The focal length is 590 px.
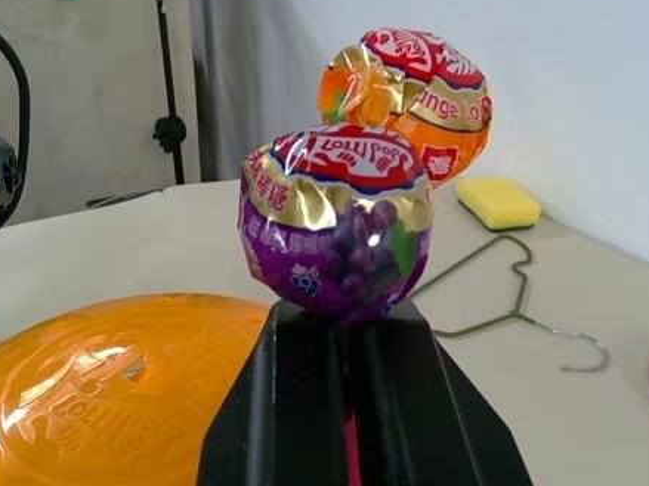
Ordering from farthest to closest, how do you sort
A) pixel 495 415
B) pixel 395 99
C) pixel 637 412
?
pixel 637 412, pixel 395 99, pixel 495 415

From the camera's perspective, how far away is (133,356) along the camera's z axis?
5.06 inches

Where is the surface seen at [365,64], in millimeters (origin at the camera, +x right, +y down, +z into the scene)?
(8, -34, 112)

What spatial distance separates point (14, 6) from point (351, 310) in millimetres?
1028

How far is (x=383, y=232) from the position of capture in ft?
0.239

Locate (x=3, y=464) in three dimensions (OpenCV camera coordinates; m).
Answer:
(-0.061, 0.042, 0.107)

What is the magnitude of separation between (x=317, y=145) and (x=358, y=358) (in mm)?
29

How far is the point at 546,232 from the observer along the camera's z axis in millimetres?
684

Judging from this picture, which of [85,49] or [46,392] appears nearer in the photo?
[46,392]

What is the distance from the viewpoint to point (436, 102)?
0.346ft

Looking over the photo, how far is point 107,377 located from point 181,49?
99.3 cm

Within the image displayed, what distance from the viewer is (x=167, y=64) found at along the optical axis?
3.292 feet

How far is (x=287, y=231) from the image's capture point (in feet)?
0.246

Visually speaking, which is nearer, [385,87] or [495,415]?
[495,415]

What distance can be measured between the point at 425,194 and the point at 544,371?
43.0 centimetres

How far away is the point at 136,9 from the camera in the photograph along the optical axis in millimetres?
965

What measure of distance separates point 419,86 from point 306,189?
0.043m

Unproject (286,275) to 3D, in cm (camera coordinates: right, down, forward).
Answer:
(-0.5, 0.4, 7.6)

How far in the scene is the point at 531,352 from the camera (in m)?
0.487

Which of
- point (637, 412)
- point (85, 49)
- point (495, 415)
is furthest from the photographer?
point (85, 49)

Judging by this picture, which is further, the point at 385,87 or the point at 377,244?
the point at 385,87

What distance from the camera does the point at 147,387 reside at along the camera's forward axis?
0.393ft
